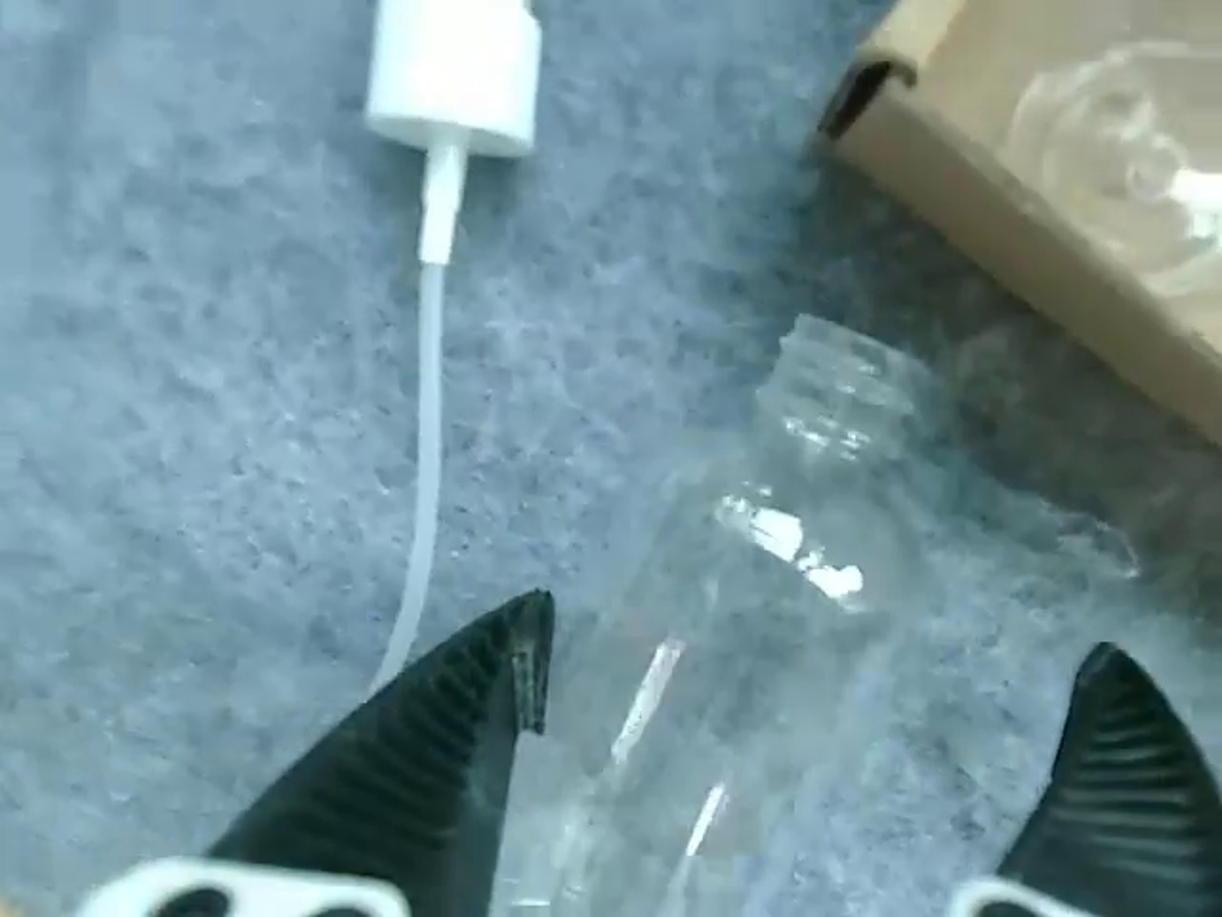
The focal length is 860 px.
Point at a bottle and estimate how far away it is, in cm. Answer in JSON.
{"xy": [701, 705], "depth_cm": 14.0}
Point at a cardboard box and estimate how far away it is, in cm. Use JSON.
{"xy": [923, 109], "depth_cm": 8.7}
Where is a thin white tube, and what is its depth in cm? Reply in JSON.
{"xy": [413, 600], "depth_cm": 14.1}
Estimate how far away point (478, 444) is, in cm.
13.6
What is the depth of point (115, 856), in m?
0.15
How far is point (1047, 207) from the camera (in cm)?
8.8
